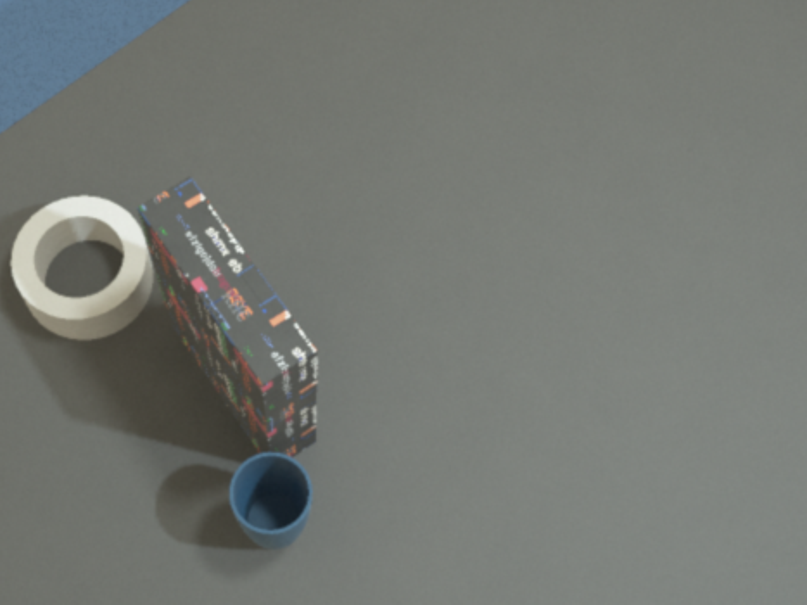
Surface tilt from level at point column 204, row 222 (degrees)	0
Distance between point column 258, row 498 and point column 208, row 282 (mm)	240
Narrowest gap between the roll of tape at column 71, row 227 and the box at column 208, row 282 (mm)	27
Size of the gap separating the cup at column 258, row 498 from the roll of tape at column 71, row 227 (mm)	184
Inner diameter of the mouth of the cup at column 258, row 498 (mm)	57
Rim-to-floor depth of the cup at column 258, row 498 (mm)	91
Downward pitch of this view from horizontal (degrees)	67
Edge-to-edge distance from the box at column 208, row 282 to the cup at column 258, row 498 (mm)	10
